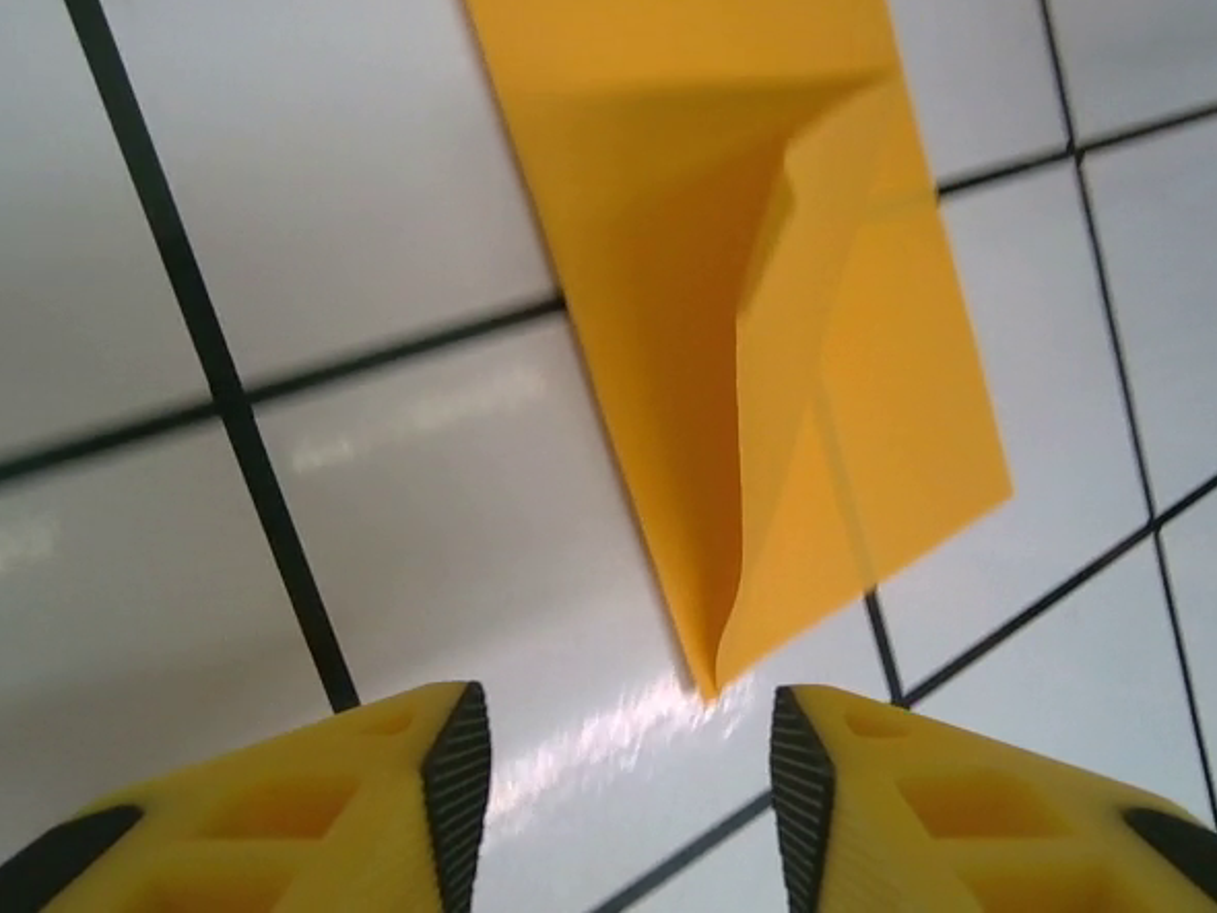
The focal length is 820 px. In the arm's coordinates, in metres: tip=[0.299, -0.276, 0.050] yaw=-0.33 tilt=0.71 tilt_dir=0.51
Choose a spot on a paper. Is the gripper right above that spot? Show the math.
Paper: pixel (698, 77)
Where the gripper would land: (501, 648)
Error right in the picture ~ 0.037 m
Error up in the picture ~ 0.099 m
Picture right, in the arm's axes = (cos(yaw), sin(yaw)) = (cos(-0.33), sin(-0.33)) = (0.946, -0.324)
Picture up, in the arm's axes = (-sin(yaw), cos(yaw)) = (0.324, 0.946)
Move = error right * picture right + error up * picture up = 0.037 * (0.946, -0.324) + 0.099 * (0.324, 0.946) = (0.067, 0.082) m
Goal = tip + move = (0.299, -0.276) + (0.067, 0.082) = (0.366, -0.194) m
Distance to move = sqrt(0.067**2 + 0.082**2) = 0.106 m
Lined up (within 0.02 m)? 0.106 >= 0.02, so no
